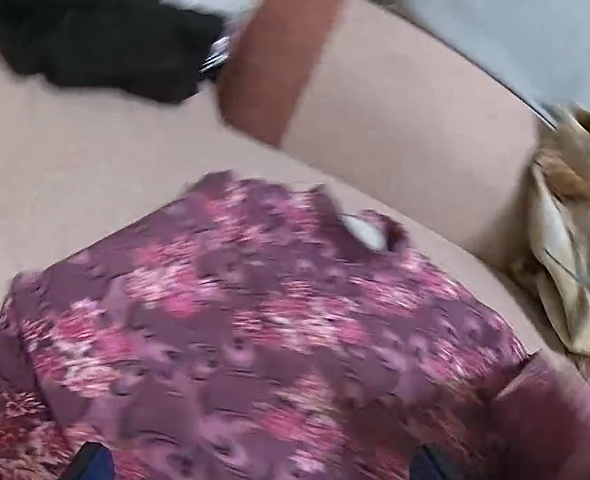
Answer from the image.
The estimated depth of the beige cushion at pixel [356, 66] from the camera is 49 centimetres.
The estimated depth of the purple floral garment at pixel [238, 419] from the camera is 22 centimetres.
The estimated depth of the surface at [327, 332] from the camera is 31 centimetres.
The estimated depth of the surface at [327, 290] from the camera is 34 centimetres.
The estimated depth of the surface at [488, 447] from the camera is 30 centimetres.
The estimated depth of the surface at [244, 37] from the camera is 50 centimetres.
